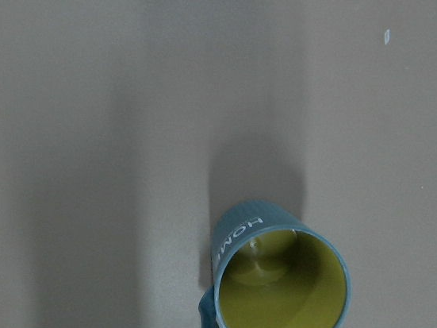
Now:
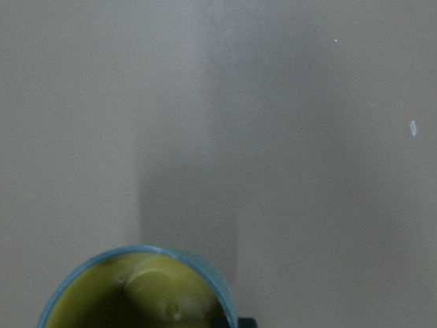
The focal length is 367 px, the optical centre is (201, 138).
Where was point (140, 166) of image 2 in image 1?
[88, 17]
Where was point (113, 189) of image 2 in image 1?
[55, 37]
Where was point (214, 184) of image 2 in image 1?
[167, 51]
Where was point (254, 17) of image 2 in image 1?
out of view
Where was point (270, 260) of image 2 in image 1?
[210, 133]
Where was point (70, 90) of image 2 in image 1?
out of view
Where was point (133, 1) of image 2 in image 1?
out of view
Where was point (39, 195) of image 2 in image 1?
out of view
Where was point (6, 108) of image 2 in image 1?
out of view
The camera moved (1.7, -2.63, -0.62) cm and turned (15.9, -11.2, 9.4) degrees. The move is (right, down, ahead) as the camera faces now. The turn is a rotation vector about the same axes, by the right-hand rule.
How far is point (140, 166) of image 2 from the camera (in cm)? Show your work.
Same point in image 1: (88, 17)
Lens distortion: small
Without the rotation = (88, 17) rotated by (-15.9, 11.2, -9.4) degrees = (158, 138)
Disparity in y = 138 − 166 = -28 px
Pixels from centre = 138 − 138 = 0 px
Depth = (focal length × move down − pixels from centre × move ahead) / disparity = (367 × (-2.63) − 0 × (-0.62)) / (-28) = (-965.21 − 0) / (-28) = -965.21 / (-28) = 34.5 cm
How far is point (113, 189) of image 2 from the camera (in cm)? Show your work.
Same point in image 1: (55, 37)
Lens distortion: small
Without the rotation = (55, 37) rotated by (-15.9, 11.2, -9.4) degrees = (131, 161)
Disparity in y = 161 − 189 = -28 px
Pixels from centre = 161 − 138 = 23 px
Depth = (focal length × move down − pixels from centre × move ahead) / disparity = (367 × (-2.63) − 23 × (-0.62)) / (-28) = (-965.21 − (-14.26)) / (-28) = -950.95 / (-28) = 34.0 cm
